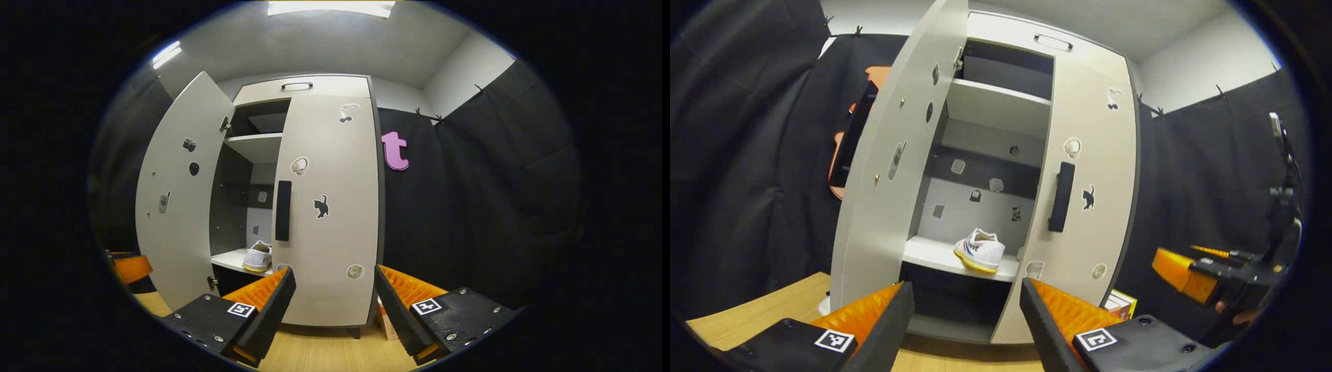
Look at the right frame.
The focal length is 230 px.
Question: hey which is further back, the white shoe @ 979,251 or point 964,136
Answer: Point 964,136 sits farther back.

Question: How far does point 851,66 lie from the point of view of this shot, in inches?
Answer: 33.3 inches.

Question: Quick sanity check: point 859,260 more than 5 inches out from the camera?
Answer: Yes

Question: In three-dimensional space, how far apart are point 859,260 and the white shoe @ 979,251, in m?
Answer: About 0.276 metres, straight-line.

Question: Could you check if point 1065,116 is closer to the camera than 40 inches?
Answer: Yes

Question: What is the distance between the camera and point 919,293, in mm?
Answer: It's 623 millimetres away.

